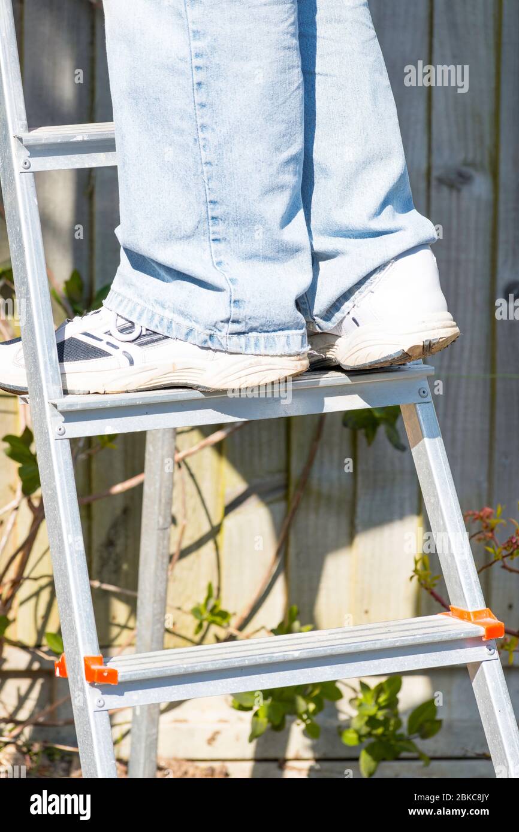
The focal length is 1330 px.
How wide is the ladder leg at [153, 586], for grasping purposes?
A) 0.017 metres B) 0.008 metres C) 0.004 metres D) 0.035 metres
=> D
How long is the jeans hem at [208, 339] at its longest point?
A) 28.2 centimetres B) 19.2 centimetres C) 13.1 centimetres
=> B
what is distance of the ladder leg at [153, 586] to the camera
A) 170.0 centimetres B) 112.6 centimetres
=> A
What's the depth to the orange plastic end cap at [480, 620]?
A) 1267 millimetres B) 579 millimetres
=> A
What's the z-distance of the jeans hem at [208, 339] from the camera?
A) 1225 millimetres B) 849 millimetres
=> A
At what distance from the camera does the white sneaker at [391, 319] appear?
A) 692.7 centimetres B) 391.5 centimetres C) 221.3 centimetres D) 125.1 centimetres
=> D
